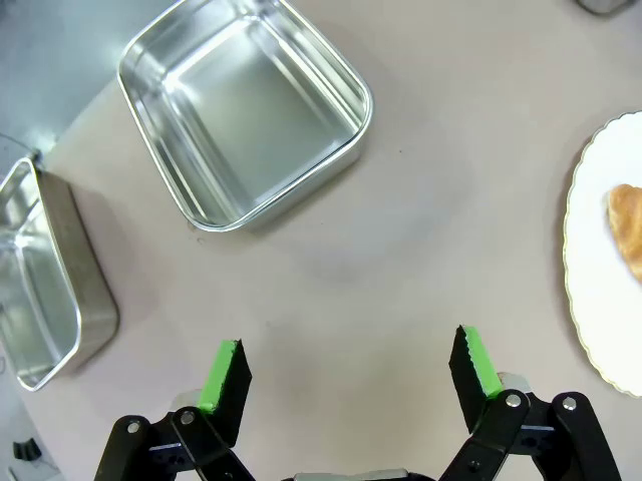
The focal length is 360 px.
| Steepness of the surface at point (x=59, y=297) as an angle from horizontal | 1° |
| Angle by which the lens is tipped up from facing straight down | 11° |
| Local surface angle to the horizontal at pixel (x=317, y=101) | 4° |
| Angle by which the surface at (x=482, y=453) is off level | 70° |
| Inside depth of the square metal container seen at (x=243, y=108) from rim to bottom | 54 millimetres |
